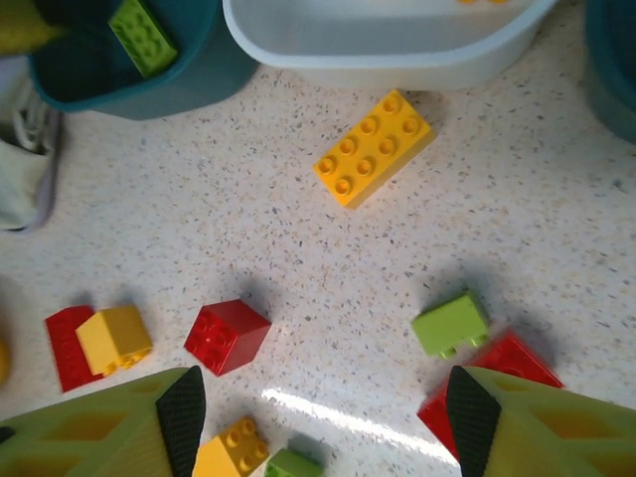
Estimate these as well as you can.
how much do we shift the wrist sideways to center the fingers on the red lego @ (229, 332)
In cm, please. 5.5 centimetres to the left.
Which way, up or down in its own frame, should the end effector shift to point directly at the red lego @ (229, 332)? Down.
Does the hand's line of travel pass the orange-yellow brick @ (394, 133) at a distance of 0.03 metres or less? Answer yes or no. No.
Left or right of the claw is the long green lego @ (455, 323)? Right.
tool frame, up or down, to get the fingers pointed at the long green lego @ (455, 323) Down.
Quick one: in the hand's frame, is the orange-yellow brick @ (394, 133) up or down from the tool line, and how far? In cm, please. 3.2 centimetres up.
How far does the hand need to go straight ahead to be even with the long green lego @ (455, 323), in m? 0.081 metres.
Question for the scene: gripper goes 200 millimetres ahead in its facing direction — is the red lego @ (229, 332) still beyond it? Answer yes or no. No.
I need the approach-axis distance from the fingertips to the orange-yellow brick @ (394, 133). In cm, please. 14.6 centimetres.
